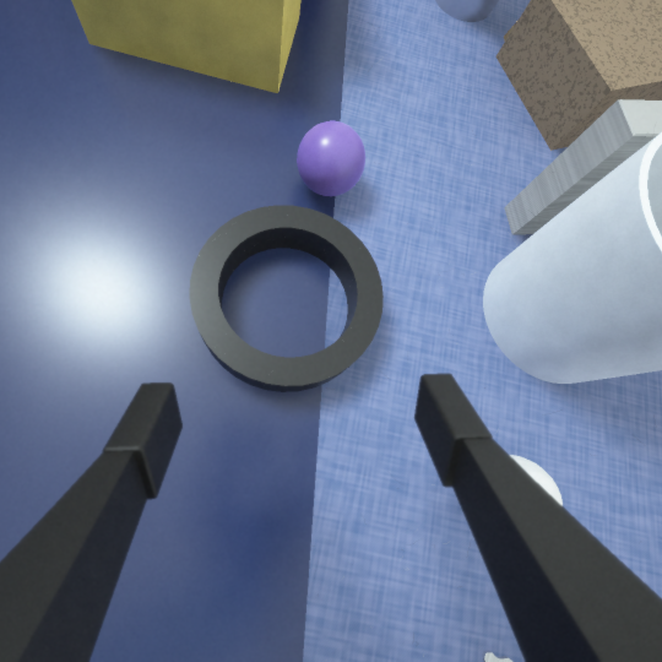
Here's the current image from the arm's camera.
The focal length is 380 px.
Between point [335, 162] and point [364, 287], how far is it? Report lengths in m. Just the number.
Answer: 0.075
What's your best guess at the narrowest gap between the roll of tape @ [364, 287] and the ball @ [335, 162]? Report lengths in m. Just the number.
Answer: 0.019
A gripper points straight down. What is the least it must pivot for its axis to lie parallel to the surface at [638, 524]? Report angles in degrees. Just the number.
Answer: 90
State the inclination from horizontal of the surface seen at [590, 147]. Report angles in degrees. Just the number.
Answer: 90
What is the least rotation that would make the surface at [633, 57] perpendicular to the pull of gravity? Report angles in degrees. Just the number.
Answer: 0
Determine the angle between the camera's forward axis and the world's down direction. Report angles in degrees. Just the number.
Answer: 20
